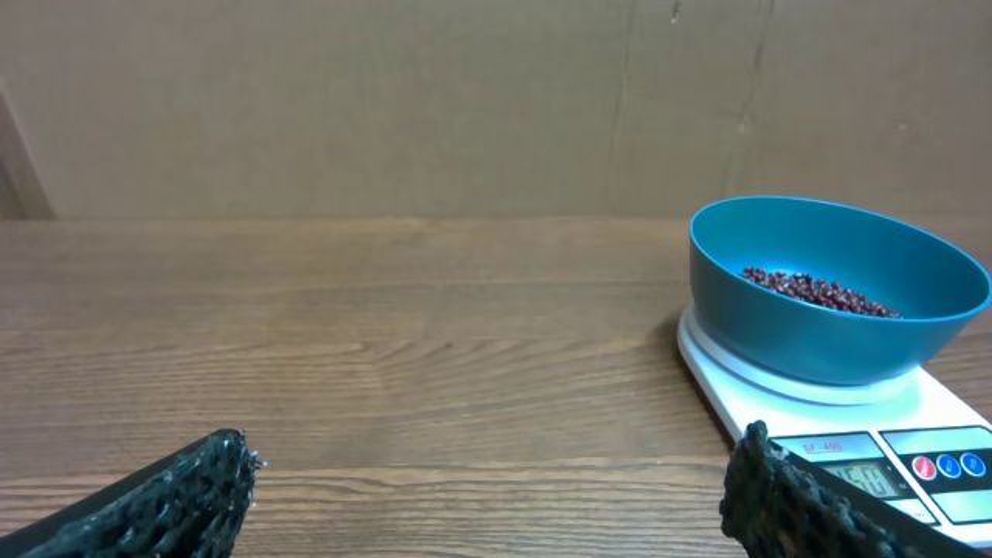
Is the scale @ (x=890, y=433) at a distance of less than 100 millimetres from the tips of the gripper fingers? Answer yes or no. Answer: no
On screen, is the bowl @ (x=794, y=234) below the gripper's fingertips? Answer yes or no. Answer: No.
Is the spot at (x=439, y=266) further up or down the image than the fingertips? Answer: The spot at (x=439, y=266) is further up in the image.
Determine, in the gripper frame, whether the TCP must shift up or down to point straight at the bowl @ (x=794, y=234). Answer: Move down.
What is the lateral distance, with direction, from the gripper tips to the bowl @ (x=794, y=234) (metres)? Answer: My estimate is 0.234 metres right.
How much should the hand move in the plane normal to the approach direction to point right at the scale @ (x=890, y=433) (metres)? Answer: Go 0.230 metres right and 0.137 metres down.
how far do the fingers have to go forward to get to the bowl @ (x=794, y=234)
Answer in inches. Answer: Roughly 11.8 inches.
